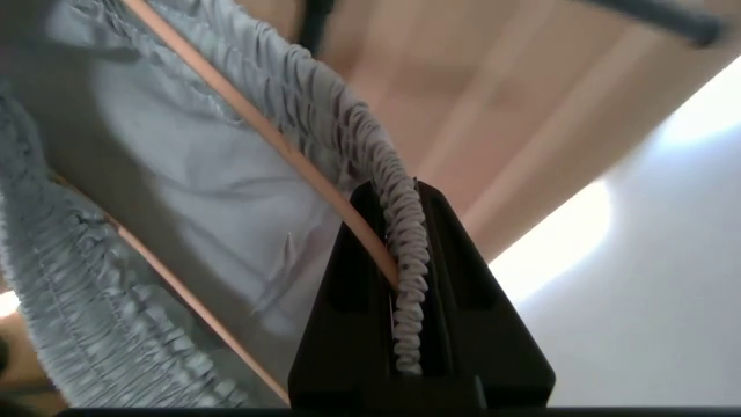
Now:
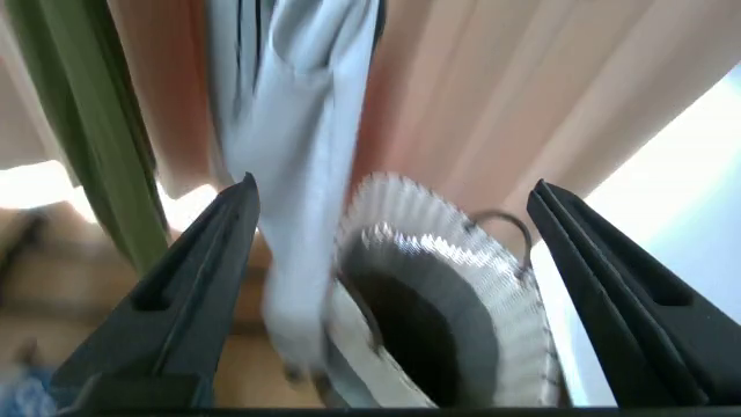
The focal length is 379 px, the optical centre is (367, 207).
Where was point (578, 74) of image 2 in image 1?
[487, 167]
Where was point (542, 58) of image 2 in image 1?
[454, 156]
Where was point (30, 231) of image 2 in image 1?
out of view
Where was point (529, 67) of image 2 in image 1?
[442, 162]
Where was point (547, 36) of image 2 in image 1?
[458, 140]
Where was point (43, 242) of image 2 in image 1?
out of view
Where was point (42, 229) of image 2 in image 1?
out of view
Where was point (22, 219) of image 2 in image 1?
out of view
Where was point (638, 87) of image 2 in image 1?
[540, 177]
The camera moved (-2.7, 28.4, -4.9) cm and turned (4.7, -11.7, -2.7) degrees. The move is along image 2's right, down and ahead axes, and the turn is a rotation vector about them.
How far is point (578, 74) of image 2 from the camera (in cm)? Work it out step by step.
Match in image 1: (487, 167)
Lens distortion: small
Without the rotation = (487, 167) rotated by (-4.7, 11.7, 2.7) degrees = (580, 204)
Shift in y = 204 − 74 = 130 px
Pixels from centre = 204 − 207 = -3 px
Depth = (focal length × move down − pixels from centre × move ahead) ÷ shift = (379 × 28.4 − (-3) × (-4.9)) ÷ 130 = (10763.6 − 14.7) ÷ 130 = 10748.9 ÷ 130 = 82.7 cm
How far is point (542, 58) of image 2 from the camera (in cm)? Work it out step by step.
Match in image 1: (454, 156)
Lens distortion: small
Without the rotation = (454, 156) rotated by (-4.7, 11.7, 2.7) degrees = (542, 191)
Shift in y = 191 − 58 = 133 px
Pixels from centre = 191 − 207 = -16 px
Depth = (focal length × move down − pixels from centre × move ahead) ÷ shift = (379 × 28.4 − (-16) × (-4.9)) ÷ 133 = (10763.6 − 78.4) ÷ 133 = 10685.2 ÷ 133 = 80.3 cm
